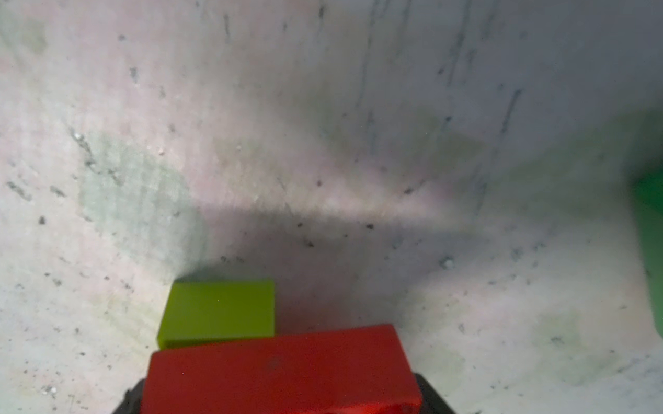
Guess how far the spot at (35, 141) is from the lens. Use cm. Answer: 7.2
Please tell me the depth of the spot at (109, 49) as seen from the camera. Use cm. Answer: 6.4
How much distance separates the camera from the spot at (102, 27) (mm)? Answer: 62
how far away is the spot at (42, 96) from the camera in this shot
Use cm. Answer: 6.7
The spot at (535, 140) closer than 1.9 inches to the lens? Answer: no
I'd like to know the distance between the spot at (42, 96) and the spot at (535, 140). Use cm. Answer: 11.2
